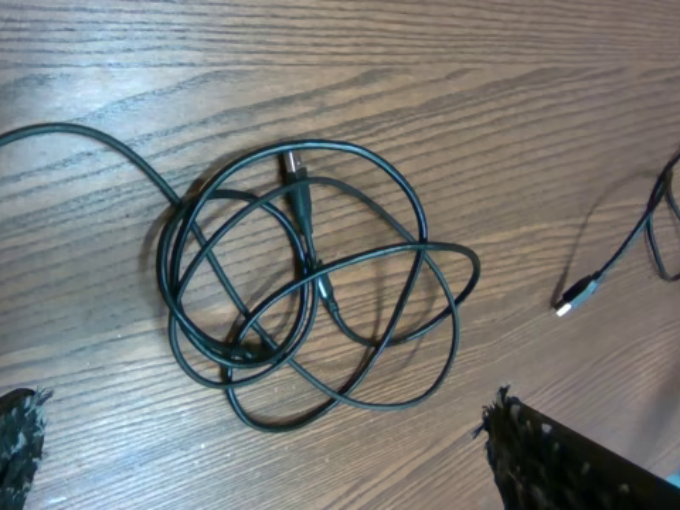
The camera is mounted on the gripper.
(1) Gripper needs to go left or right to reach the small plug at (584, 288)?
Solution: Pretty sure it's right.
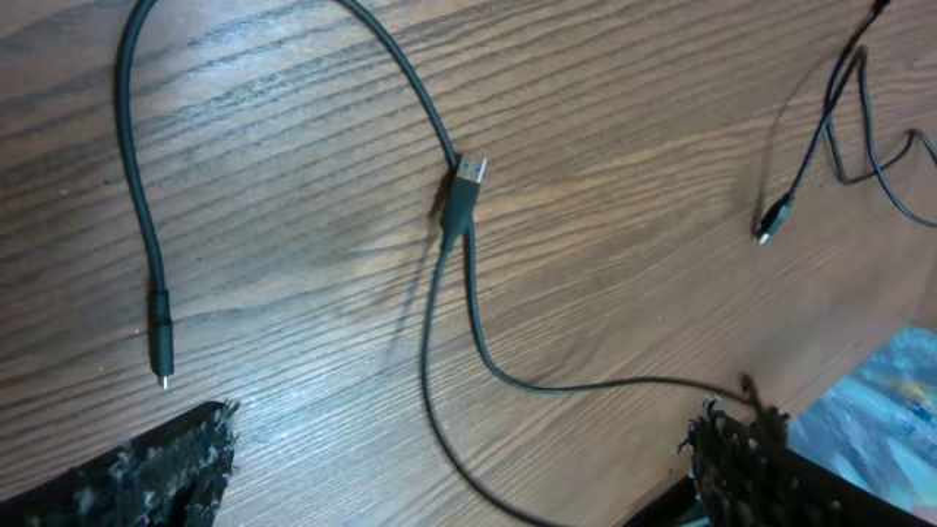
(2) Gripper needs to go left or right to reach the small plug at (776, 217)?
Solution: Pretty sure it's right.
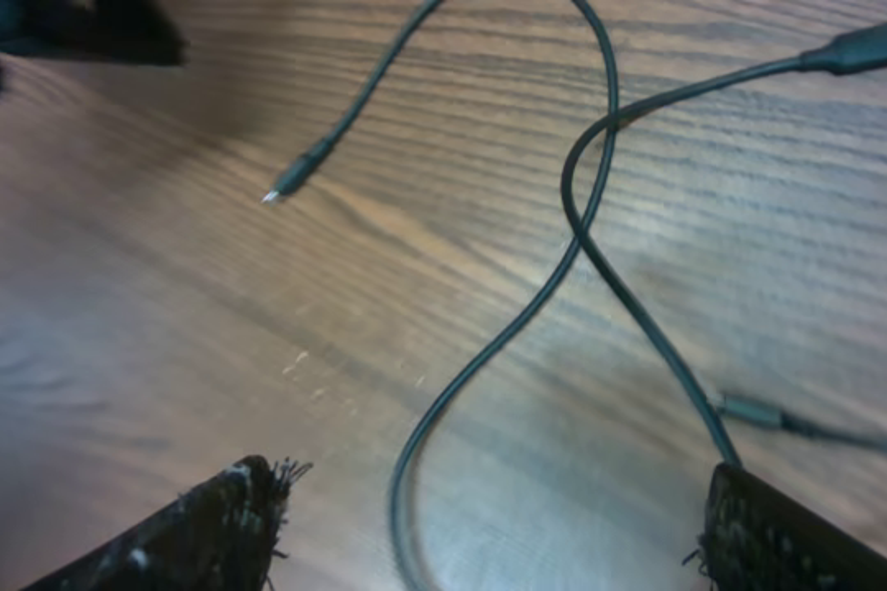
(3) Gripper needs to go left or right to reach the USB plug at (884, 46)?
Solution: Pretty sure it's right.
